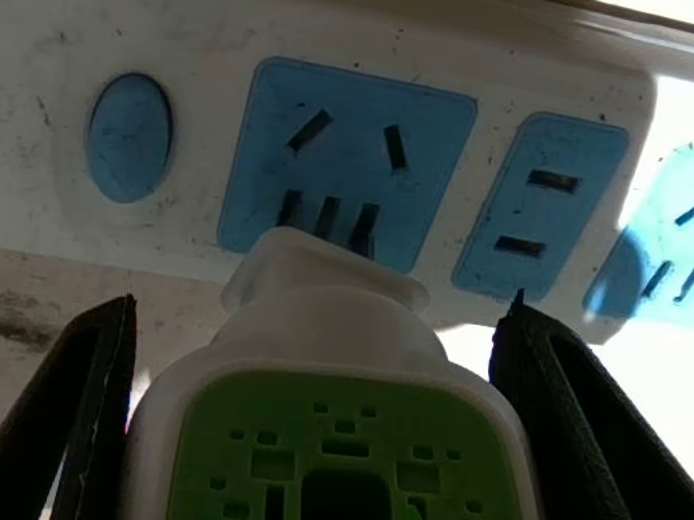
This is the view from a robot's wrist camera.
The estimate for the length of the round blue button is 21 millimetres.
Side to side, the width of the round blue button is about 14 millimetres.
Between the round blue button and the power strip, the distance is 11 millimetres.
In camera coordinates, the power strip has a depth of 137 millimetres.
